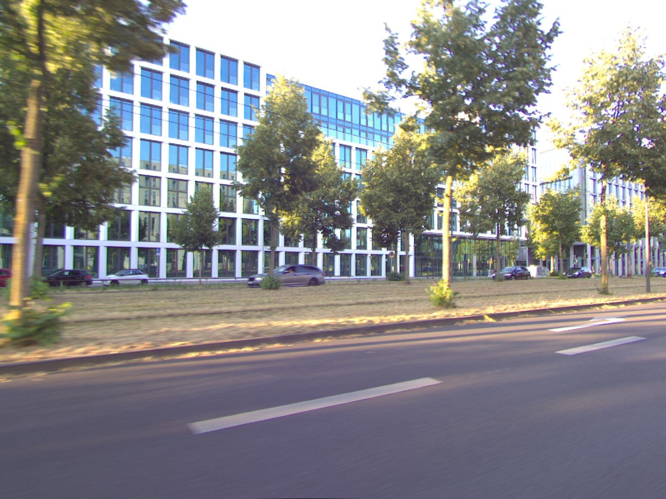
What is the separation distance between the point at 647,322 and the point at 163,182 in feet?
129

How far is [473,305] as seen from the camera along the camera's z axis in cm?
1176

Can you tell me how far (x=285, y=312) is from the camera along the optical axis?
10.8 meters

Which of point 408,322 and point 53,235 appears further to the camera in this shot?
point 53,235

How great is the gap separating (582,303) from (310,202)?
24405mm

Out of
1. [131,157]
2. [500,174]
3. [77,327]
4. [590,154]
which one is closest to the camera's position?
[77,327]

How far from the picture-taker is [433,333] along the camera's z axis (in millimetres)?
8133

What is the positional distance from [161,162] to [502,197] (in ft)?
104

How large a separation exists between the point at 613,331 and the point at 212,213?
25.6 m

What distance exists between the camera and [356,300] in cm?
1439

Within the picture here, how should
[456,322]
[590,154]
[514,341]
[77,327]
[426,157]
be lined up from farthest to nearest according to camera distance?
[590,154] → [426,157] → [456,322] → [77,327] → [514,341]

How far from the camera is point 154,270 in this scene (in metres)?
36.6

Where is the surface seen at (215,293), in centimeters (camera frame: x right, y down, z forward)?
(-490, 178, 1679)

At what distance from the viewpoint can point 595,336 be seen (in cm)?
826

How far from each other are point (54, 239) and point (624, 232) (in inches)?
2187

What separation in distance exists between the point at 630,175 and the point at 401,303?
45.3 ft

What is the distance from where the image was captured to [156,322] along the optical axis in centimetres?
844

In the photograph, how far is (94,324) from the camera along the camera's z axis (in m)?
8.34

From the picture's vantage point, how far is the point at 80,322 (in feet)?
29.5

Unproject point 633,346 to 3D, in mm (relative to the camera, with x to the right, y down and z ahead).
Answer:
(5234, 1627, 7457)

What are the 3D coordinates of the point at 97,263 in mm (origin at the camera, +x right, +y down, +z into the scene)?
(-21722, 1252, 36557)

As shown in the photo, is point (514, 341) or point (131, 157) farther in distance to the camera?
point (131, 157)

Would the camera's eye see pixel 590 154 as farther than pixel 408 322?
Yes
